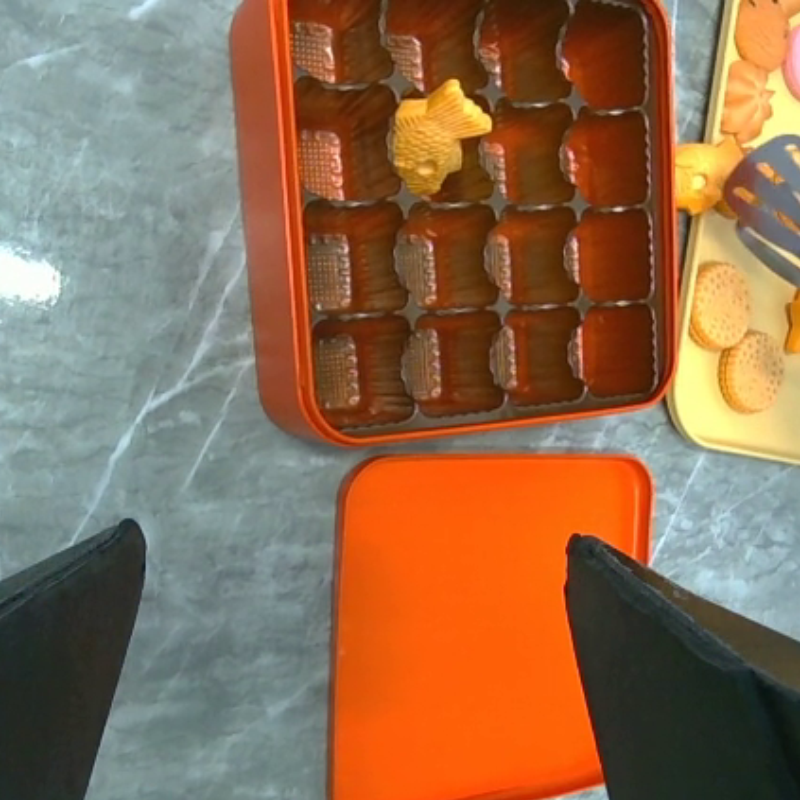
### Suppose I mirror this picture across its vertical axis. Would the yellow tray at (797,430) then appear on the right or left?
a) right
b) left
b

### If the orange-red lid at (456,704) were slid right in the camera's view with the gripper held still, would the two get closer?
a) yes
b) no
b

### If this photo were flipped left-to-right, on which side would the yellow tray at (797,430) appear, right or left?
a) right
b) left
b

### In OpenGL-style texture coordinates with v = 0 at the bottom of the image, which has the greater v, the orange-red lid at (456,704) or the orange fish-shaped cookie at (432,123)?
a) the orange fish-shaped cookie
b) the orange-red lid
a

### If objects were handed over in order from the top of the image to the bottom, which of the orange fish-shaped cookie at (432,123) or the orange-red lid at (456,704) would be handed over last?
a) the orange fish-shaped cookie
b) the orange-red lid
b

